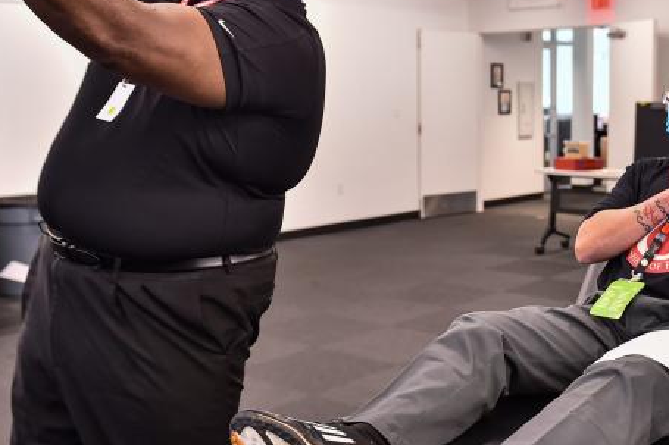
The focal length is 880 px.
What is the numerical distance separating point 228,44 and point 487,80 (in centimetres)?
926

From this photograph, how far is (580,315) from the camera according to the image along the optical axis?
207cm

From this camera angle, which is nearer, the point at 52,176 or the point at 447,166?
the point at 52,176

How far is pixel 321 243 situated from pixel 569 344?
5.95 metres

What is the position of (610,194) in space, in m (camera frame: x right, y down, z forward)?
(0.78, -0.08, 2.44)

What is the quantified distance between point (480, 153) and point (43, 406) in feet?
28.5

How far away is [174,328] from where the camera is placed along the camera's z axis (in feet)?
4.66

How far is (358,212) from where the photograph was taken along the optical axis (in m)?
8.73

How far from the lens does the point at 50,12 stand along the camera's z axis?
101cm

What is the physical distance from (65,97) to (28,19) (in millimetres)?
629

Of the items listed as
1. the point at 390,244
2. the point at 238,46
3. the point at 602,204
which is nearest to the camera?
the point at 238,46

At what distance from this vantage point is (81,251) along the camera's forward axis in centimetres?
144

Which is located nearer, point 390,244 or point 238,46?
point 238,46

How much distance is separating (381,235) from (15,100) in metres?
3.39

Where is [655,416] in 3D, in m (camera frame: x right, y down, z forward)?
(0.60, 0.36, 1.64)

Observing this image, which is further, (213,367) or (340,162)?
(340,162)

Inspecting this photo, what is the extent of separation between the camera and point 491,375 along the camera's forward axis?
1780 millimetres

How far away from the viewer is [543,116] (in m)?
11.1

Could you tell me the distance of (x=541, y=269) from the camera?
6.53 meters

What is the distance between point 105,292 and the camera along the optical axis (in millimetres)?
1405

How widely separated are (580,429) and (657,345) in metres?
0.34

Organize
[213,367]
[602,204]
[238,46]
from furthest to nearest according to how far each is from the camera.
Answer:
[602,204] → [213,367] → [238,46]

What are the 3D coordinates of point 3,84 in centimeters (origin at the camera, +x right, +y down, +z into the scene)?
(-234, -99, 648)
